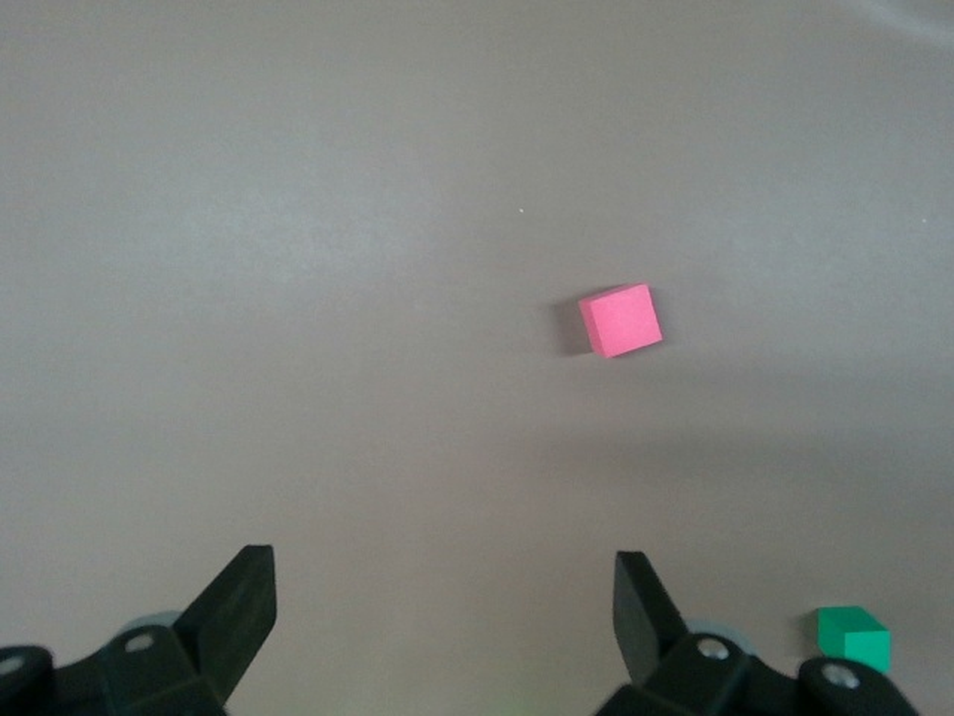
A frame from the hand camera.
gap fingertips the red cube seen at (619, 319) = 44 cm
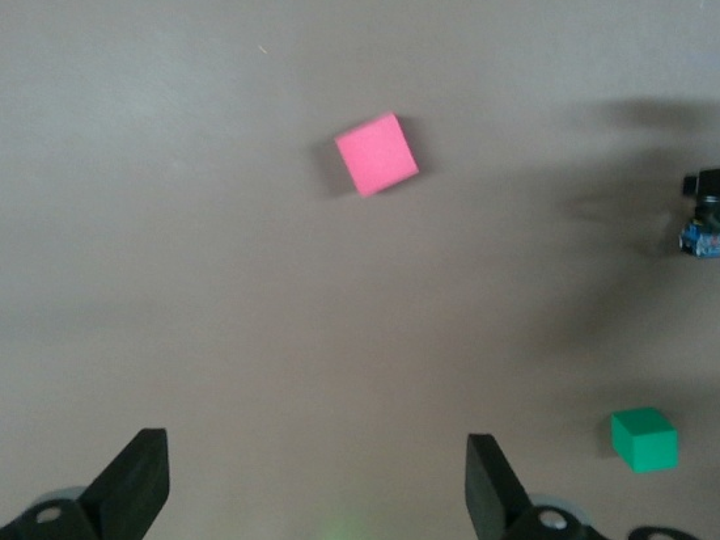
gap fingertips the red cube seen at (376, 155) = 36 cm
